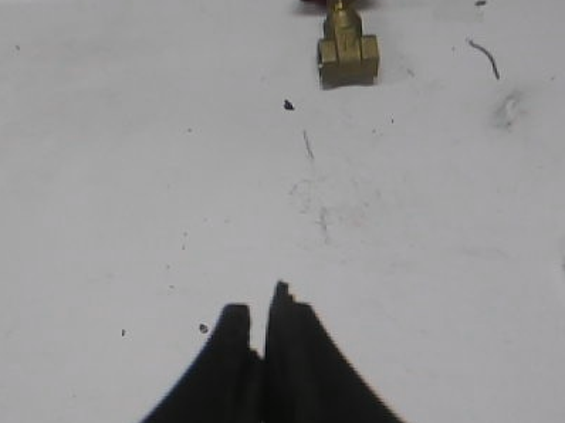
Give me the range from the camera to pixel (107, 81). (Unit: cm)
41.9
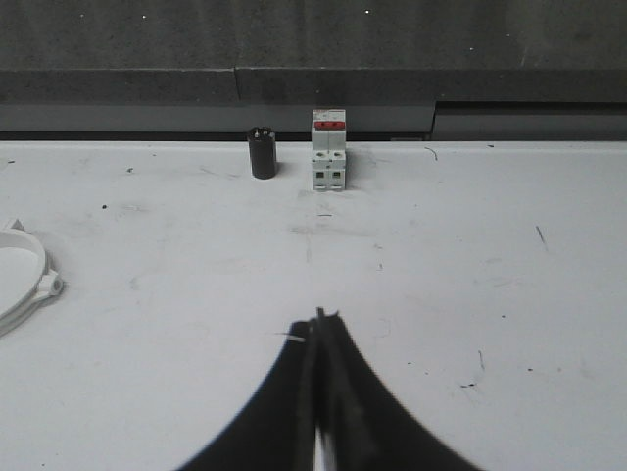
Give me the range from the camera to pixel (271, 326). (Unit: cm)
39.6
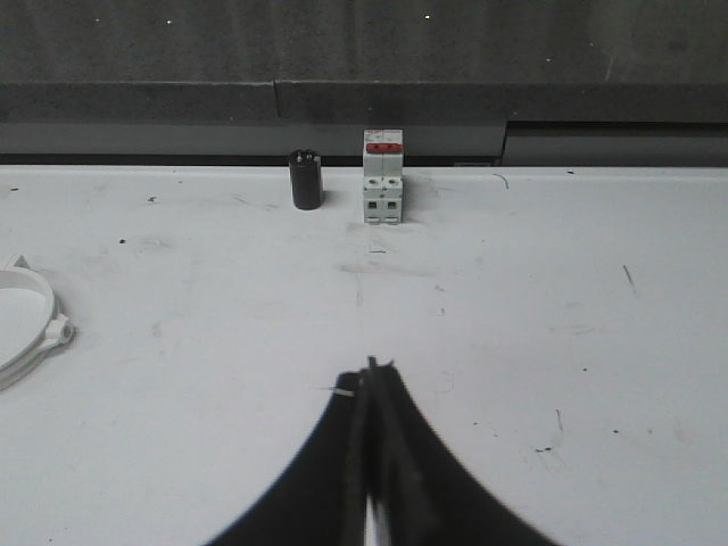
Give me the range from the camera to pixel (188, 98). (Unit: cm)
53.4
